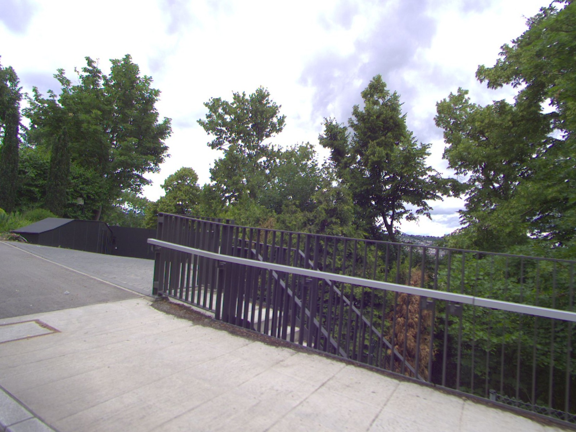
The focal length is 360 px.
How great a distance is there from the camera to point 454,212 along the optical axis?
837 inches

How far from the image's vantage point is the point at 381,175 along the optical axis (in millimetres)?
21771

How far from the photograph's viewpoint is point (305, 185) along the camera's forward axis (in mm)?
17783

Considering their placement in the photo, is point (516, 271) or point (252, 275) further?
point (516, 271)

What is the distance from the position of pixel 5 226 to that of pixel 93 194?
624 cm

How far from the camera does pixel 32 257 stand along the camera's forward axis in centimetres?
813

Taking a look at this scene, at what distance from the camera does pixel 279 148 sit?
99.1ft

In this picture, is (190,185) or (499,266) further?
(190,185)

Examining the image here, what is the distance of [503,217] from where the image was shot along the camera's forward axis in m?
13.0

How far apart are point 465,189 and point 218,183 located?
15.5m

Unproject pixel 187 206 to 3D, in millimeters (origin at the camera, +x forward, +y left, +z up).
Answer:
(41003, 11436, 1043)

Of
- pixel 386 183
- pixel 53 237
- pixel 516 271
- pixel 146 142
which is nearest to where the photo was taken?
pixel 516 271

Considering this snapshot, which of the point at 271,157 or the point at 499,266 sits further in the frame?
the point at 271,157

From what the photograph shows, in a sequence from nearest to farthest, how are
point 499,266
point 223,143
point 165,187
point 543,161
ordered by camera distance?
point 499,266, point 543,161, point 223,143, point 165,187

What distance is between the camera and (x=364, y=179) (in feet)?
65.7

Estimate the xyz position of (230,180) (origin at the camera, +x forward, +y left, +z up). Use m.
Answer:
(25.78, 4.11, 2.45)

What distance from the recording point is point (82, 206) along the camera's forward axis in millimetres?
16723

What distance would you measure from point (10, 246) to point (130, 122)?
11887mm

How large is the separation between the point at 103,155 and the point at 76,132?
155 centimetres

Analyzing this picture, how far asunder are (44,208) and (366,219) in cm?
1566

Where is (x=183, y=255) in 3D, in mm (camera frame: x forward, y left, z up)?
(5301, 1556, -572)

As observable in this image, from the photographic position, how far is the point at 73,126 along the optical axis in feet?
57.9

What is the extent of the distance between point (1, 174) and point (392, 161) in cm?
1794
